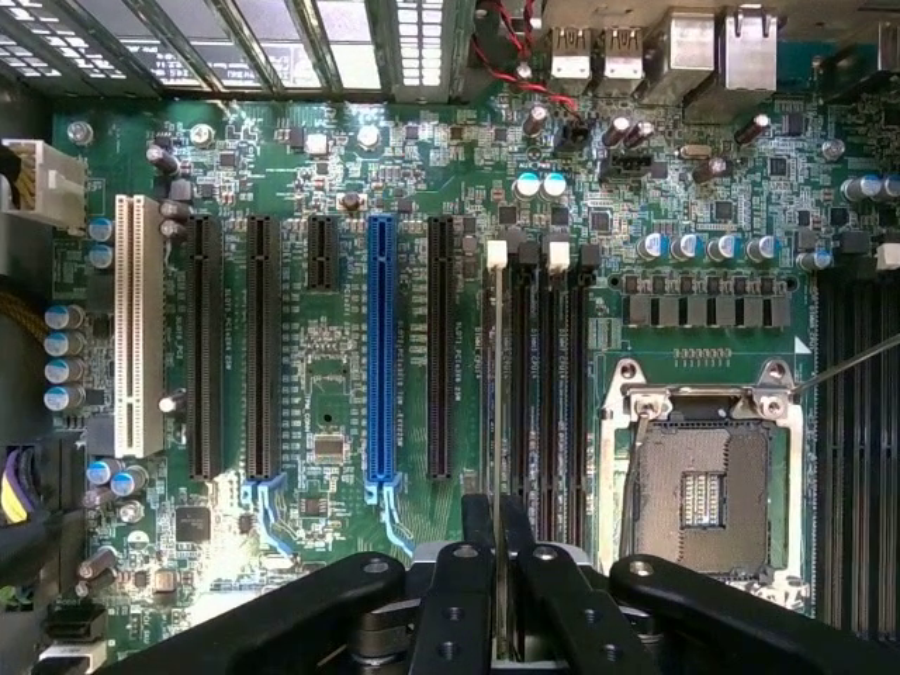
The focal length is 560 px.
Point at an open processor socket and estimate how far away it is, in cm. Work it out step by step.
Location: (702, 480)
Endpoints: (599, 481), (802, 481)
Span in the image = 802 - 599 = 203 px
Real span ~ 7.6 cm
Distance = focal length * real span / span in the image = 560 * 7.6 / 203 = 21.0 cm
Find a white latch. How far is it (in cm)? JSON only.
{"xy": [497, 255], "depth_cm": 17.9}
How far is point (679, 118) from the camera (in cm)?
20.0
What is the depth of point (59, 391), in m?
0.182
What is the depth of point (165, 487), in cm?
19.2
